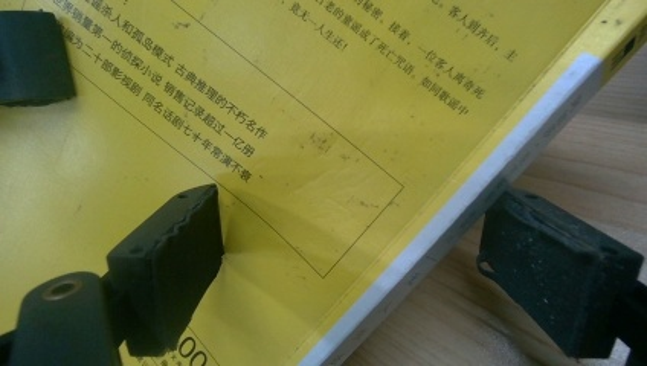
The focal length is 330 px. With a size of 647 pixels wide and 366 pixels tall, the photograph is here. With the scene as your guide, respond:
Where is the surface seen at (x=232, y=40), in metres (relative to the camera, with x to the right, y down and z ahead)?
(-0.023, -0.037, 0.085)

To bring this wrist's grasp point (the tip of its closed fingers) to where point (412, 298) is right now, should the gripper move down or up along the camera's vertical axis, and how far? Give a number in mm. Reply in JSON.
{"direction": "down", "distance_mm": 36}

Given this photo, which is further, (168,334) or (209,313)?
(209,313)

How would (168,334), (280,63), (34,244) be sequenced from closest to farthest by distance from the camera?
(168,334), (280,63), (34,244)

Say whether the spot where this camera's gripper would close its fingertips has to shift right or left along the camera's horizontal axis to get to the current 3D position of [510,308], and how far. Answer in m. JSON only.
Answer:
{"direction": "right", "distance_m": 0.051}

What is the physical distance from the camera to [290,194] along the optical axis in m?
0.09

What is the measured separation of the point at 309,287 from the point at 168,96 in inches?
2.68

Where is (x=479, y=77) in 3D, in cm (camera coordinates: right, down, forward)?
(3.6, -2.4, 7.6)

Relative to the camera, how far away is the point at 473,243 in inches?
4.80

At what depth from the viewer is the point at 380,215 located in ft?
0.29

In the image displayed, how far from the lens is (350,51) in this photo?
8.2cm

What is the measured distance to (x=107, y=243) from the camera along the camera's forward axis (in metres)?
0.11

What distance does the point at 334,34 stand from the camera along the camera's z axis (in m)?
0.08

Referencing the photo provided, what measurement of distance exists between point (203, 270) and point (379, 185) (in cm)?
4.9

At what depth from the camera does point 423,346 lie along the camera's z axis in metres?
0.11

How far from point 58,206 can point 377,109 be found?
108 mm

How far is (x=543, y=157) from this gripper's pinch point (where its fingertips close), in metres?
0.08

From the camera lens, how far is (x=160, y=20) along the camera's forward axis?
0.288 feet

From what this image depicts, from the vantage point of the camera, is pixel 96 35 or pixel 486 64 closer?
pixel 486 64

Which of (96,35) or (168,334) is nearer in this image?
(168,334)

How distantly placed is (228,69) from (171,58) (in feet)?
0.06

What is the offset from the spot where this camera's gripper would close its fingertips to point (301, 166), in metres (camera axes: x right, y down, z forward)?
(-0.014, -0.011, -0.025)

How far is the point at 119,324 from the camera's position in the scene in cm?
5.8

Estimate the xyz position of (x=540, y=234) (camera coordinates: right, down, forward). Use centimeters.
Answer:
(4.2, 1.0, 6.4)

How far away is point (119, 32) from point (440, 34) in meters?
0.09

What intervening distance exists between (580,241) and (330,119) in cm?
5.8

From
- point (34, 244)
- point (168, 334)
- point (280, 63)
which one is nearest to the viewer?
point (168, 334)
